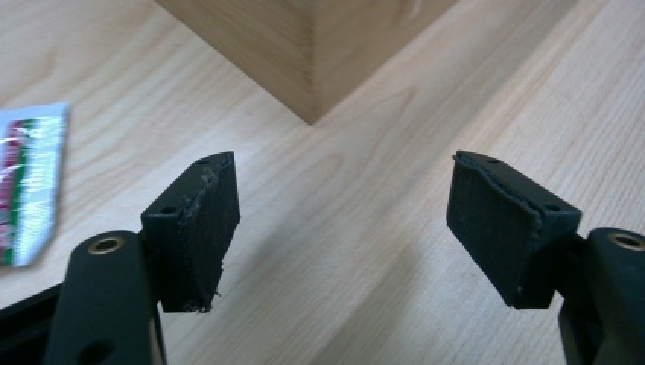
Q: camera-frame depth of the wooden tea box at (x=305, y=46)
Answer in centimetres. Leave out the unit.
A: 10.3
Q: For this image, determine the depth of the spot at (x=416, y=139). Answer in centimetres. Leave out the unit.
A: 13.9
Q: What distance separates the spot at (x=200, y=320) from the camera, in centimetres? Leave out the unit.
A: 10.6
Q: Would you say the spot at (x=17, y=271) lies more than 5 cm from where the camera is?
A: yes
